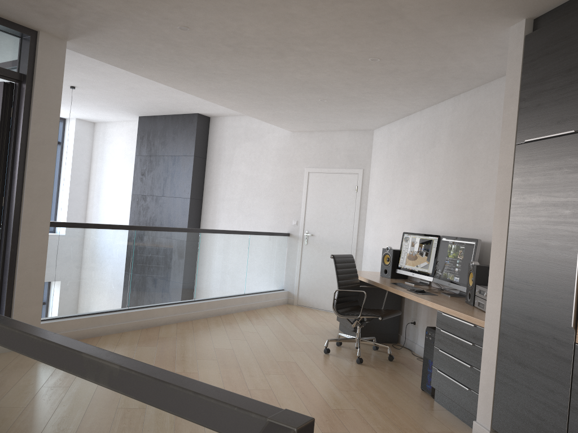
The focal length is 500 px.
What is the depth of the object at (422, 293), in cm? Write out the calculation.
Edge pixels: (407, 290), (437, 295)
Actual size ≈ 27.3 cm
Size in the image = sqrt((437 - 407)^2 + (295 - 290)^2) = 30 px
Depth = focal length * actual size / size in the image = 500 * 27.3 / 30 = 455.0 cm
